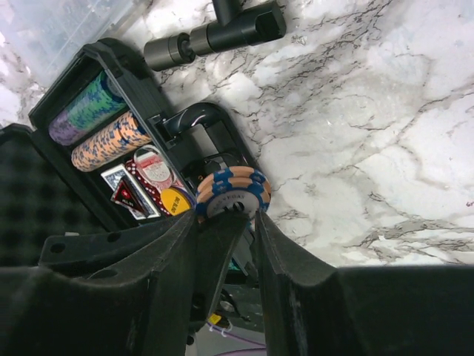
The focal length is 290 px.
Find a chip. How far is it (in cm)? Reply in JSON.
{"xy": [241, 194], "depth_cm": 14.7}
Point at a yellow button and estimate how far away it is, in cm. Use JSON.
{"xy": [175, 200], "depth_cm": 36.0}
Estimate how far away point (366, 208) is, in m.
0.277
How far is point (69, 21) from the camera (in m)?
0.300
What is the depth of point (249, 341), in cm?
58.7
